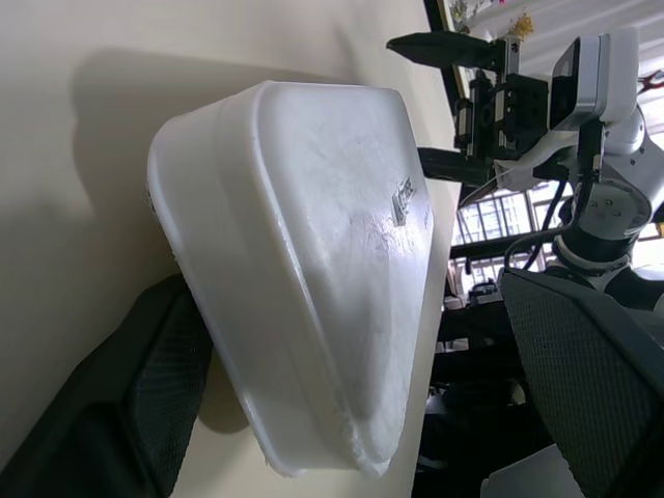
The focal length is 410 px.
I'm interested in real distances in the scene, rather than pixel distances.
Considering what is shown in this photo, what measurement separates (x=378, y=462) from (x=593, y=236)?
0.353 metres

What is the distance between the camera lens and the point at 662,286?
14.86 inches

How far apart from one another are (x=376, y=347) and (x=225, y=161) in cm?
5.0

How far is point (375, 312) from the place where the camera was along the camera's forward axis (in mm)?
94

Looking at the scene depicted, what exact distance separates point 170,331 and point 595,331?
0.230ft

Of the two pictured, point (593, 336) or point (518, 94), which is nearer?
point (593, 336)

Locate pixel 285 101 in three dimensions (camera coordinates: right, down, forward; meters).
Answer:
(-0.008, -0.027, 0.075)

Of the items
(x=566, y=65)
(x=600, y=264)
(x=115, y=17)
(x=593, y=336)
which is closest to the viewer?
(x=593, y=336)

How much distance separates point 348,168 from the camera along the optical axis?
0.101 m

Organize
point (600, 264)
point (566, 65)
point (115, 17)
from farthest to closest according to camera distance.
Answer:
1. point (600, 264)
2. point (566, 65)
3. point (115, 17)

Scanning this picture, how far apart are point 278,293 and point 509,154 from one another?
0.228 metres

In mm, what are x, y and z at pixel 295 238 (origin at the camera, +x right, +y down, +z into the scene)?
(-6, -2, 69)

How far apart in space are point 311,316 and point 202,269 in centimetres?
2.2

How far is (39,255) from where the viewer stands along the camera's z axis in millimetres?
70

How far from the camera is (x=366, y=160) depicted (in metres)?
0.120

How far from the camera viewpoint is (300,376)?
0.250 feet

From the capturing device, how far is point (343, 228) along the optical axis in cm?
8.9

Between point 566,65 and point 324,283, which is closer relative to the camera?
point 324,283

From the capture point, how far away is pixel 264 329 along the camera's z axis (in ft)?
0.244

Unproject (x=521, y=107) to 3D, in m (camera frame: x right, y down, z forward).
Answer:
(0.114, -0.086, 0.243)

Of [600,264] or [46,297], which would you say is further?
[600,264]

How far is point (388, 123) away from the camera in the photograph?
0.149 m
